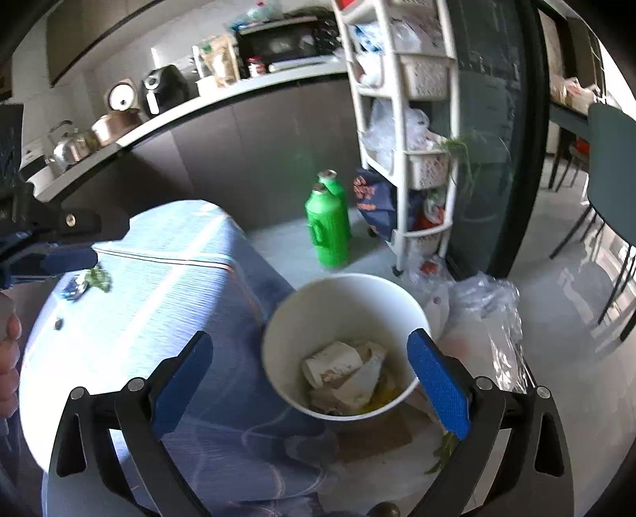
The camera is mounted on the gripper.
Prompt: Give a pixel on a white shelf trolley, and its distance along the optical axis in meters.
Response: (399, 133), 0.56 m

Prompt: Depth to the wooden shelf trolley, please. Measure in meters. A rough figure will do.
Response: I don't see the wooden shelf trolley anywhere in the frame.

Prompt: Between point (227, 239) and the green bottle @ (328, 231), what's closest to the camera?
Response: point (227, 239)

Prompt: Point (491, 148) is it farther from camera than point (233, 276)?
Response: yes

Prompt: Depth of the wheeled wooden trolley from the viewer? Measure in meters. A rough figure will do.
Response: I can't answer that: there isn't a wheeled wooden trolley in the photo.

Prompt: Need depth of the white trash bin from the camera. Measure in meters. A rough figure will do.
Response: 0.36 m

